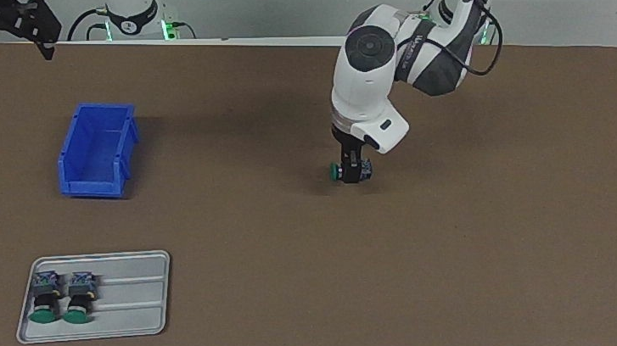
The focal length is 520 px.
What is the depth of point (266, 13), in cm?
195.3
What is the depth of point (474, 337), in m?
0.857
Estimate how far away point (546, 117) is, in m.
1.130
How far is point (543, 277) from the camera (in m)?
0.915
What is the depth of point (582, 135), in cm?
110.2
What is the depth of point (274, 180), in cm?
102.5
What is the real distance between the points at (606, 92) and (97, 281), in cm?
113.5
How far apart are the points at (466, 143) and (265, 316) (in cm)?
54.0
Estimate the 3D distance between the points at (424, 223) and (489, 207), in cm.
13.2
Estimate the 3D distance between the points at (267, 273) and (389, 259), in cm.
21.9
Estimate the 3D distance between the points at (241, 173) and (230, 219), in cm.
10.3
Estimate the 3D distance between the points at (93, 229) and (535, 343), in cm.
78.7
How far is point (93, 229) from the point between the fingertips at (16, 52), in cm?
36.5
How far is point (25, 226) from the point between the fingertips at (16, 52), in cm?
37.8
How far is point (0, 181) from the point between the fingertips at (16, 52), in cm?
39.3
